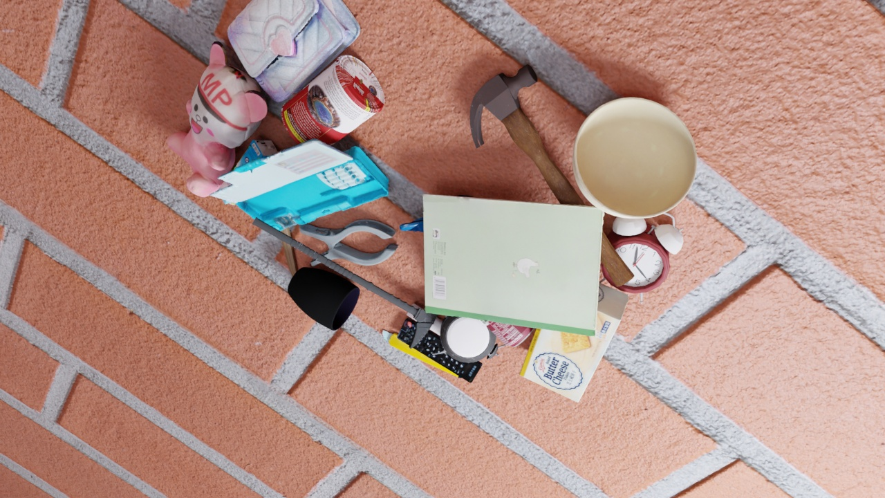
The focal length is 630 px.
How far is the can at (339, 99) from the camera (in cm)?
87.1
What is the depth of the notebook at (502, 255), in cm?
87.9
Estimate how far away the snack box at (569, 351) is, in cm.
94.9
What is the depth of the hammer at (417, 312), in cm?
100.2
